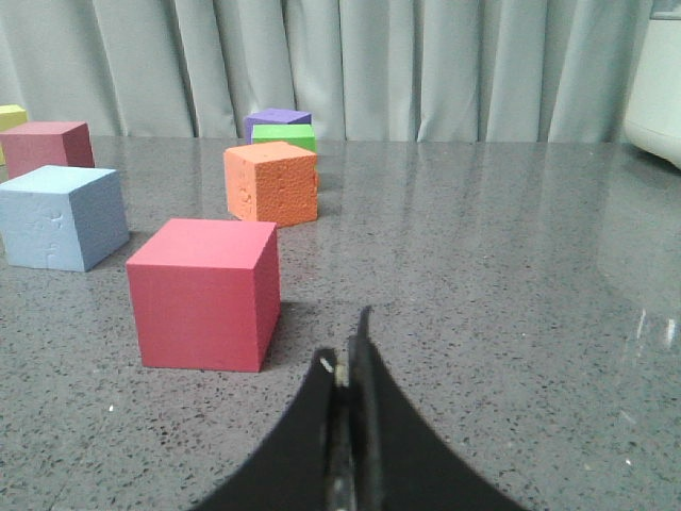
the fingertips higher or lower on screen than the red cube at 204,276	lower
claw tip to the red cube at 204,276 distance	14.9 cm
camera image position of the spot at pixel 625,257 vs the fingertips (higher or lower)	higher
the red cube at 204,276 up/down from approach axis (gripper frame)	3.1 cm down
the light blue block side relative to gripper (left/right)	left
